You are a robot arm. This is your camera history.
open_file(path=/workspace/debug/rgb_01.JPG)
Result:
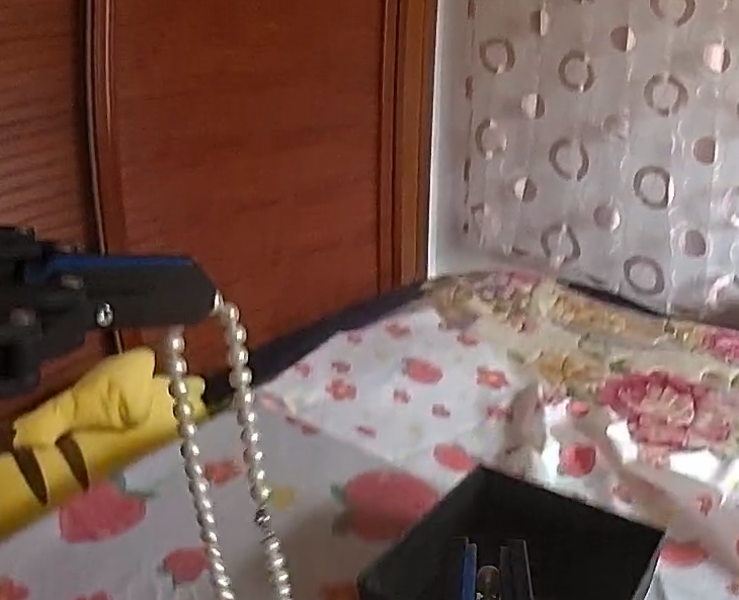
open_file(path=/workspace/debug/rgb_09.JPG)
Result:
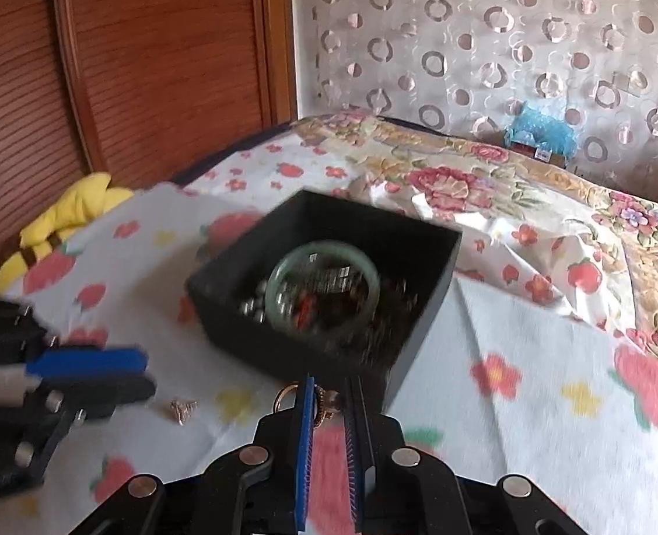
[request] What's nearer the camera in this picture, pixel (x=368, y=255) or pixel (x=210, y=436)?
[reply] pixel (x=210, y=436)
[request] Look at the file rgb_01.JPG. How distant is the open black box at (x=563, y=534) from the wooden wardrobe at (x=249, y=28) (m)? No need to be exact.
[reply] 1.0 m
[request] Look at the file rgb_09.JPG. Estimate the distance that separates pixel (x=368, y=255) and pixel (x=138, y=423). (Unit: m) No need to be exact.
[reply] 0.2 m
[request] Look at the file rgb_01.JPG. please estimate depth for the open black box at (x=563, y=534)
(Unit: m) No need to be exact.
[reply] 0.3 m
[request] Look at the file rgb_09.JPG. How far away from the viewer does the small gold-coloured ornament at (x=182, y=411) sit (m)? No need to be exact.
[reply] 0.2 m
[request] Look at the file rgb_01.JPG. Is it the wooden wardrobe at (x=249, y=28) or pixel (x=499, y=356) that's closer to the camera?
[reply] the wooden wardrobe at (x=249, y=28)
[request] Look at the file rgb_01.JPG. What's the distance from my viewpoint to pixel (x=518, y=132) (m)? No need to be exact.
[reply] 2.2 m
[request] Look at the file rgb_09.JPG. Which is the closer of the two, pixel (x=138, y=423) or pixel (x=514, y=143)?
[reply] pixel (x=138, y=423)
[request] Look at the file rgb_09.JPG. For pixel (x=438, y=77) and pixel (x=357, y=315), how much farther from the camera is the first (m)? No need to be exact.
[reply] 1.5 m
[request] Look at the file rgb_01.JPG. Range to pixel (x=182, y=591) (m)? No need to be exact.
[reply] 0.4 m
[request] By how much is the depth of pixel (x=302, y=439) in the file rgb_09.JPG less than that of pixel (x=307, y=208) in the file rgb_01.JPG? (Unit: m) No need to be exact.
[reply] 1.2 m
